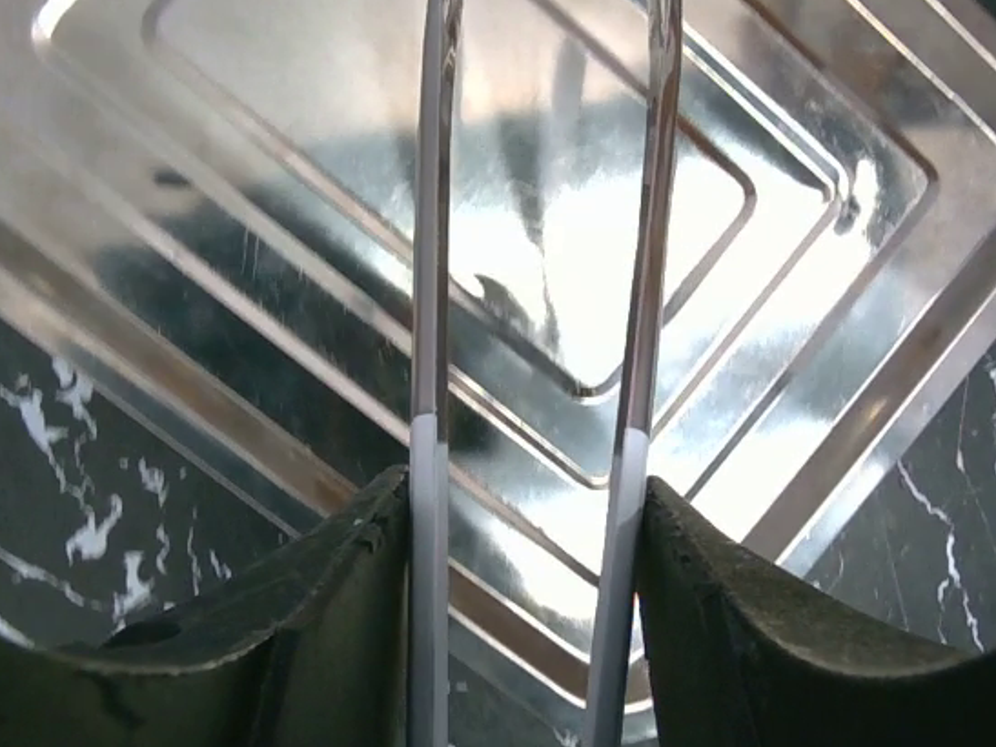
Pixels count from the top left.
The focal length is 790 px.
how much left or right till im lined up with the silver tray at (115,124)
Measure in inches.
Left 4.8 in.
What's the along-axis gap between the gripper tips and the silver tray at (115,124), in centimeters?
~12.6 cm.
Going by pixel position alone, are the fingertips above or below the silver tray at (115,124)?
Below.
